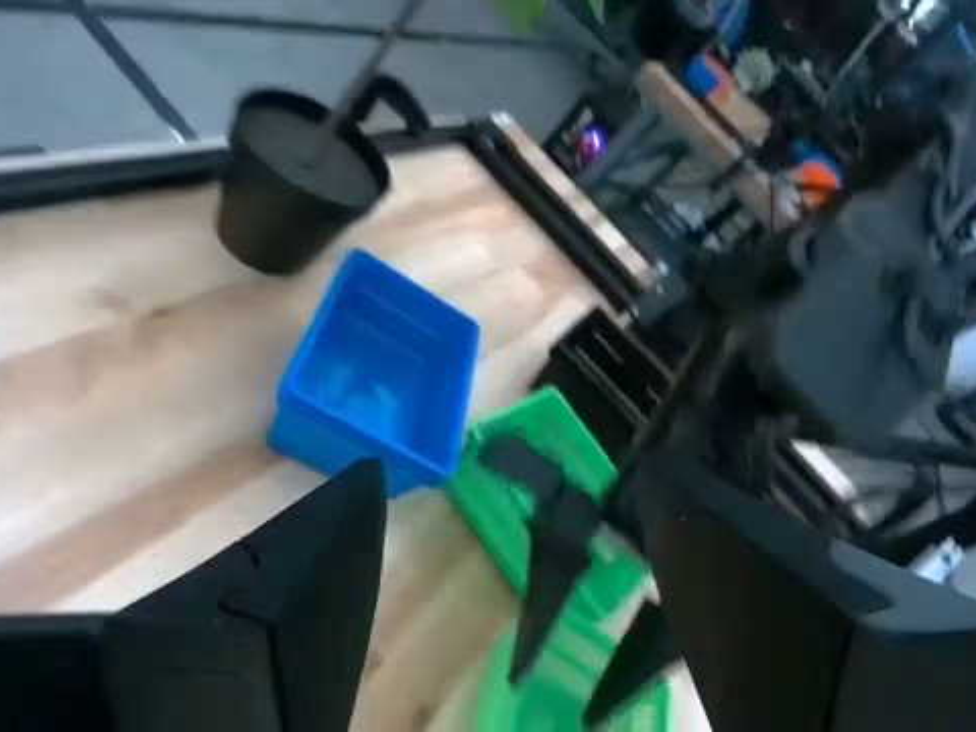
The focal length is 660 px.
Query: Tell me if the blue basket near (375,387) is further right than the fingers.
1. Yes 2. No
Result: 2. No
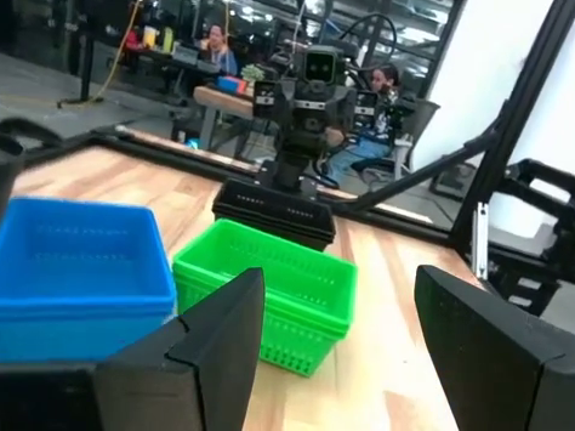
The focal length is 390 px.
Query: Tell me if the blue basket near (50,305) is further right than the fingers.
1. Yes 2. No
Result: 2. No
